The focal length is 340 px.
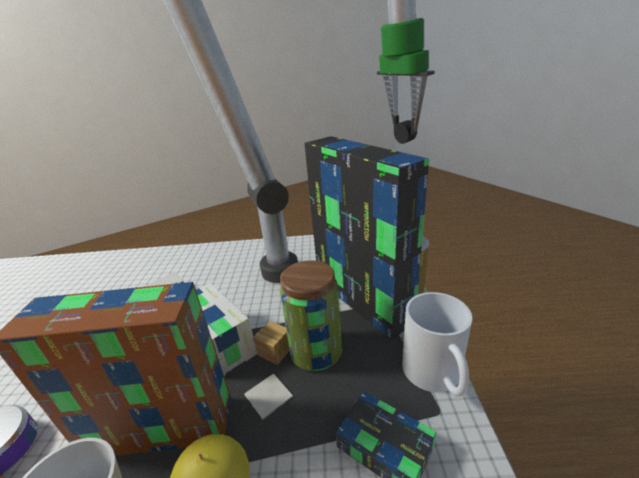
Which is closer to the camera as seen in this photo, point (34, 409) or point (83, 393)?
point (83, 393)

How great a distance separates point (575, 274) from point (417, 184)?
2.157 metres

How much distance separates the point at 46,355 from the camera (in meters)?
0.316

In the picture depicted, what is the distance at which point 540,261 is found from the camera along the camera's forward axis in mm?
2165

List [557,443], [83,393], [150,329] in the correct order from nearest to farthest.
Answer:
[150,329]
[83,393]
[557,443]

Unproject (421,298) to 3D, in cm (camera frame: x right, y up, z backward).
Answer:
(14.0, -8.1, -45.7)

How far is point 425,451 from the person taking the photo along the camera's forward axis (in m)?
0.352

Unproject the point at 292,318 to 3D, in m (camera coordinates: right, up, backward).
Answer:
(-0.036, -0.104, -0.439)

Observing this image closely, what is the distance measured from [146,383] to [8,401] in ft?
1.030

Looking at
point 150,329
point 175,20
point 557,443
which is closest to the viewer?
point 150,329

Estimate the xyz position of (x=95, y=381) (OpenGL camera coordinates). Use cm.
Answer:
(-22.5, -14.3, -33.7)

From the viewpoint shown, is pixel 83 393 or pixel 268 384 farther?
pixel 268 384

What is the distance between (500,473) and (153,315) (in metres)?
0.393

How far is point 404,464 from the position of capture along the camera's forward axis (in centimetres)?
34.2

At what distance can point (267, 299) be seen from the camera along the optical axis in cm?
63.6

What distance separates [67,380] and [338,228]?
1.256ft

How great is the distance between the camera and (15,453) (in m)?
0.398

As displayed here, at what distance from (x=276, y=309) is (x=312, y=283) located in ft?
0.688

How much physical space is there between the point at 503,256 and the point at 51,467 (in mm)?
2432

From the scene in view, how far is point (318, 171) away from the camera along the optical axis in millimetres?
529

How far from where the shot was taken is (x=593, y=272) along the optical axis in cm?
202.5

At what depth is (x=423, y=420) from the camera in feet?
1.348
